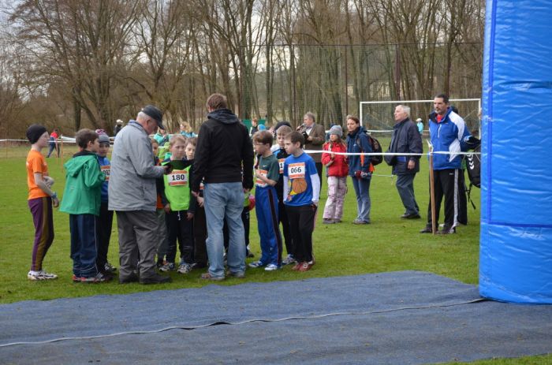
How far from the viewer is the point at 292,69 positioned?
32.5 meters

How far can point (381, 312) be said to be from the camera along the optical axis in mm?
6387

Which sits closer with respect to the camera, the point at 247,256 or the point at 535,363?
the point at 535,363

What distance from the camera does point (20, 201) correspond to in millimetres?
17703

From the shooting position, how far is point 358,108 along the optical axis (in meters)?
33.1

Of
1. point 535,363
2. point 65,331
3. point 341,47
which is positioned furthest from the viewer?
point 341,47

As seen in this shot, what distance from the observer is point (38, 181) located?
8.13 m

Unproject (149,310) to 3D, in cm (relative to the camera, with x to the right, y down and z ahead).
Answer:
(-113, 114, 670)

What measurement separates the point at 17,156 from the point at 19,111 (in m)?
11.0

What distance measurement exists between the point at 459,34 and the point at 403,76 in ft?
14.3

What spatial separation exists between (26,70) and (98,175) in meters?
41.3

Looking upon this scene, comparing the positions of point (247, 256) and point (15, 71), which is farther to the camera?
point (15, 71)

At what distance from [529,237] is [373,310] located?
4.87ft

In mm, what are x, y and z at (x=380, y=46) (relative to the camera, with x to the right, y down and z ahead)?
(4617, -6028, 33250)

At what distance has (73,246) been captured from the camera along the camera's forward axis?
824cm

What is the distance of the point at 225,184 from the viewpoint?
8.09m

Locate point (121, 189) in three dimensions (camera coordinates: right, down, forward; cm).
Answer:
(-162, 7, 787)

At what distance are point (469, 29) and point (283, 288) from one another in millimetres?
39000

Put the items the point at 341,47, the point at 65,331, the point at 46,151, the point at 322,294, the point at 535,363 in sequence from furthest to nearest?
the point at 46,151 > the point at 341,47 > the point at 322,294 > the point at 65,331 > the point at 535,363

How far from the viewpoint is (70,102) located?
51.7m

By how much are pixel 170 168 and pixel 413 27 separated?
126 feet

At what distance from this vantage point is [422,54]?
43.0 meters
